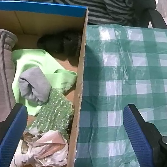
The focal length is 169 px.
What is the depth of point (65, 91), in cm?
30.7
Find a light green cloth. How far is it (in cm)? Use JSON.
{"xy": [37, 61], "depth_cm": 33.1}
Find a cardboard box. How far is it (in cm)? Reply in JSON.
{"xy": [78, 118], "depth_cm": 19.4}
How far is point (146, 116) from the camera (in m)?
0.30
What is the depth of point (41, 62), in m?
0.33
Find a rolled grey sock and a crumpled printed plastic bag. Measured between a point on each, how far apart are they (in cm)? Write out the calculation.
Rolled grey sock: pixel (34, 84), depth ≈ 27.6 cm
Crumpled printed plastic bag: pixel (45, 149), depth ≈ 24.2 cm
Difference in the image plane ≈ 10.4 cm
Depth difference = 27.6 − 24.2 = 3.4 cm
Total distance = √(difference in the image plane² + depth difference²) = √(10.4² + 3.4²) = 10.9 cm
